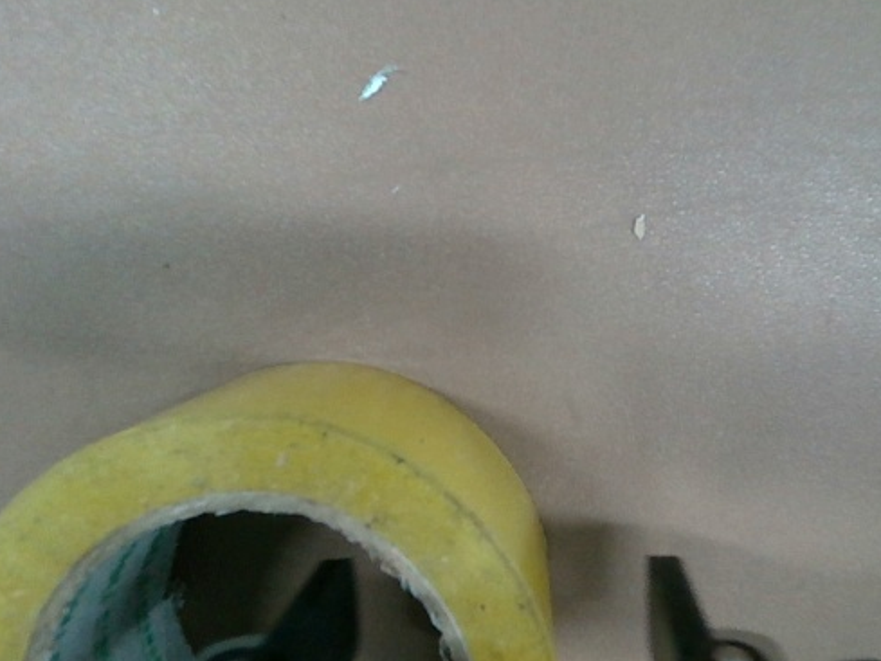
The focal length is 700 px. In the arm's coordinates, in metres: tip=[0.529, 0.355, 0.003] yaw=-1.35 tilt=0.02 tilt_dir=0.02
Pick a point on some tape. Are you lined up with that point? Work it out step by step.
Tape: pixel (355, 481)
Where the gripper would land: (500, 586)
Error right in the picture ≈ -0.019 m
Error up in the picture ≈ 0.041 m
Picture right, in the arm's axes = (cos(yaw), sin(yaw)) = (cos(-1.35), sin(-1.35)) = (0.219, -0.976)
Picture up, in the arm's axes = (-sin(yaw), cos(yaw)) = (0.976, 0.219)
Move = error right × picture right + error up × picture up = -0.019 × (0.219, -0.976) + 0.041 × (0.976, 0.219) = (0.036, 0.028) m
New position = tip + move = (0.529, 0.355) + (0.036, 0.028) = (0.565, 0.383) m
Distance to move = √(0.036² + 0.028²) = 0.046 m
Lined up (within 0.02 m)? 0.046 ≥ 0.02, so no
